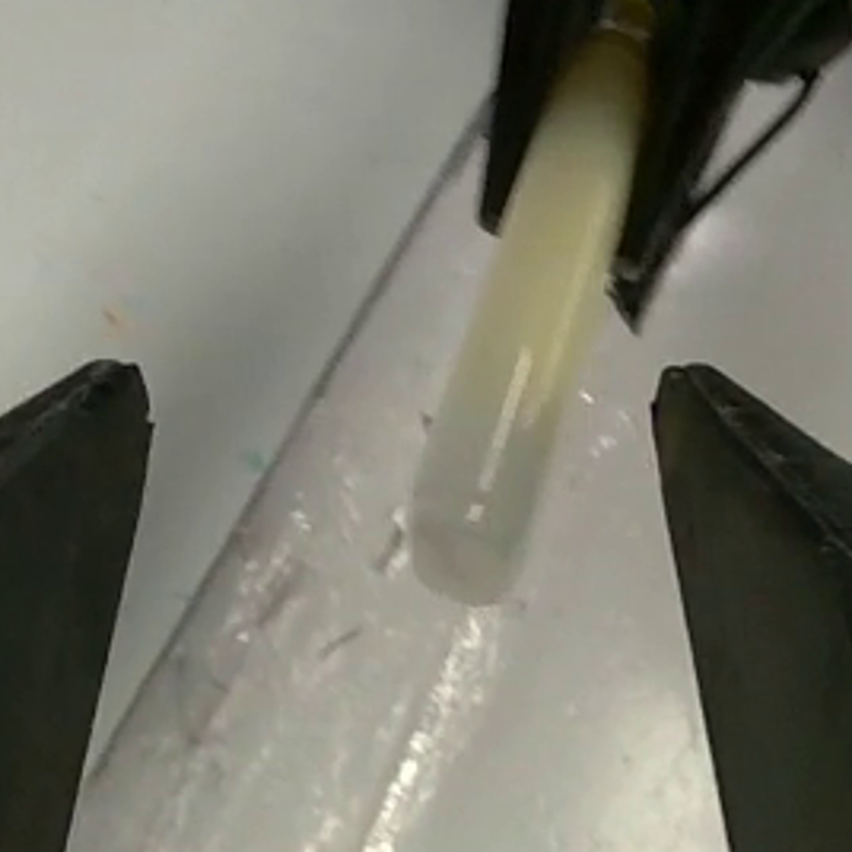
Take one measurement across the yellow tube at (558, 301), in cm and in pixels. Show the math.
Actual span ≈ 1.5 cm
Edges: (487, 278), (599, 315)
Span in pixels = sqrt((599 - 487)^2 + (315 - 278)^2) = 118 px
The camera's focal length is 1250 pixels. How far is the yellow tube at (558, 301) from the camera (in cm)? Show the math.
Depth = focal length * actual span / span in pixels = 1250 * 1.5 / 118 = 15.9 cm
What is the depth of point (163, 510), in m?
0.368
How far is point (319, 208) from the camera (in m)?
0.442
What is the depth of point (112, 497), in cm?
13.6
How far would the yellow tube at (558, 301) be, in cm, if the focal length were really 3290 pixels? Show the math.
Depth = focal length * actual span / span in pixels = 3290 * 1.5 / 118 = 41.8 cm
